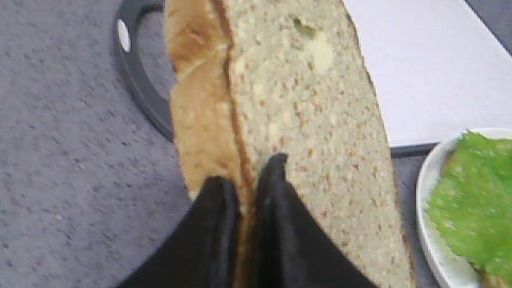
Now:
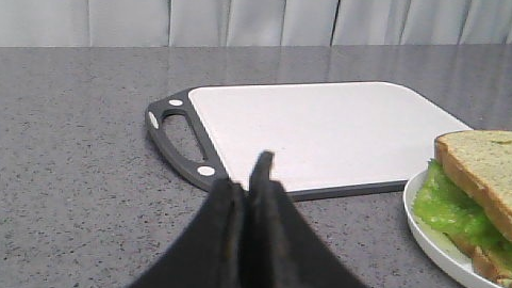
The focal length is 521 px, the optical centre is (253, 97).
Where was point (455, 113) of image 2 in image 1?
[496, 25]
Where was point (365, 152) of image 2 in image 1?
[381, 91]
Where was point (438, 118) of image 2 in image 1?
[475, 37]
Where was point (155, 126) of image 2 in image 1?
[125, 45]
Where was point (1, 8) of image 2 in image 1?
out of view
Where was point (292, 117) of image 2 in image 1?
hidden
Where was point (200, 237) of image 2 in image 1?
on the gripper
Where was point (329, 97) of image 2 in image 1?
out of view
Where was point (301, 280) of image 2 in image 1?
on the gripper
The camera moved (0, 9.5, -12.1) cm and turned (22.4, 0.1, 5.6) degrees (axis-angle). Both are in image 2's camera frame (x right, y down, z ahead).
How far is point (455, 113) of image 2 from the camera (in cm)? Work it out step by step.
In image 1: (496, 25)
Lens distortion: small
Corrected for the turn = (496, 25) rotated by (-22.4, -0.1, -5.6) degrees = (500, 207)
Disparity in y = 207 - 113 = 94 px
Pixels from centre = 207 - 97 = 110 px
Depth = (focal length * move down - pixels from centre * move ahead) / disparity = (521 * 9.5 - 110 * (-12.1)) / 94 = (4949.5 - (-1331)) / 94 = 6280.5 / 94 = 66.8 cm
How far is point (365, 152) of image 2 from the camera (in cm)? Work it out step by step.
In image 1: (381, 91)
Lens distortion: small
Corrected for the turn = (381, 91) rotated by (-22.4, -0.1, -5.6) degrees = (398, 290)
Disparity in y = 290 - 152 = 138 px
Pixels from centre = 290 - 97 = 193 px
Depth = (focal length * move down - pixels from centre * move ahead) / disparity = (521 * 9.5 - 193 * (-12.1)) / 138 = (4949.5 - (-2335.3)) / 138 = 7284.8 / 138 = 52.8 cm
